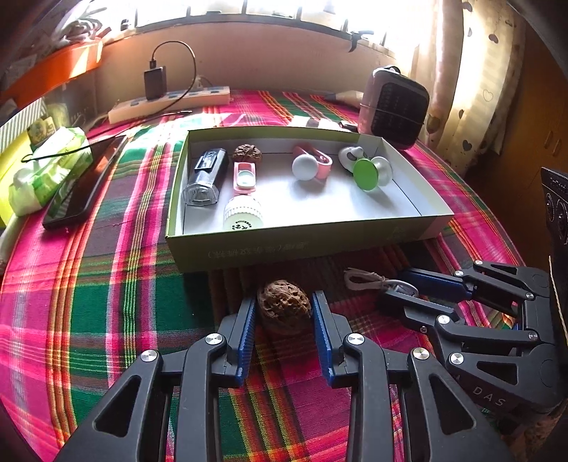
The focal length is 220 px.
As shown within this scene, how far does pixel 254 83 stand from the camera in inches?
17.87

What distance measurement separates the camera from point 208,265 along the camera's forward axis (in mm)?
127

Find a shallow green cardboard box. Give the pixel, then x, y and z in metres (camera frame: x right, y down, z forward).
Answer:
[301, 245], at (0.011, 0.002, 0.132)

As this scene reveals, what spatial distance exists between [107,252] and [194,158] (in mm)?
131

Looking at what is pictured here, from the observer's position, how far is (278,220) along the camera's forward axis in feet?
0.557

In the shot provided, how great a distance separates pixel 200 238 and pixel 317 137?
190mm

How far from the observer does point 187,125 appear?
269 mm

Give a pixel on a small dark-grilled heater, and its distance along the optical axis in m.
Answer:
[394, 106], 0.259 m

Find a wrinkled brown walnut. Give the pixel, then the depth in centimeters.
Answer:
[284, 307], 10.1 centimeters

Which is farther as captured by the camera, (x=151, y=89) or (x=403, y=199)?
(x=151, y=89)

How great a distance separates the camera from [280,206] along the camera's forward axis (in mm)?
181

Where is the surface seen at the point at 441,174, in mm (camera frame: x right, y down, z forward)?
(292, -124, 315)

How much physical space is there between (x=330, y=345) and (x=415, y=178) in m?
0.218

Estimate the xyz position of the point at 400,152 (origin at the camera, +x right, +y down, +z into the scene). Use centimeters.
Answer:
(20.5, -15.7, 32.5)

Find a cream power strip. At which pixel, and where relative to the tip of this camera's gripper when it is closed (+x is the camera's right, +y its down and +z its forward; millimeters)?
[167,100], offset (-214, -295, 168)

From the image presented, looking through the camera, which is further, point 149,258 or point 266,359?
point 149,258

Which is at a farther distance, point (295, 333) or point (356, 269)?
point (356, 269)

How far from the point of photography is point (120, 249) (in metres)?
0.132

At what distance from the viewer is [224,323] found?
0.291 feet

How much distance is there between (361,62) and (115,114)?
0.639 meters

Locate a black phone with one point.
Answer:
(83, 183)

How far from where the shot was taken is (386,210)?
0.664 ft

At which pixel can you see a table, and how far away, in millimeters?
(106, 320), 99 millimeters
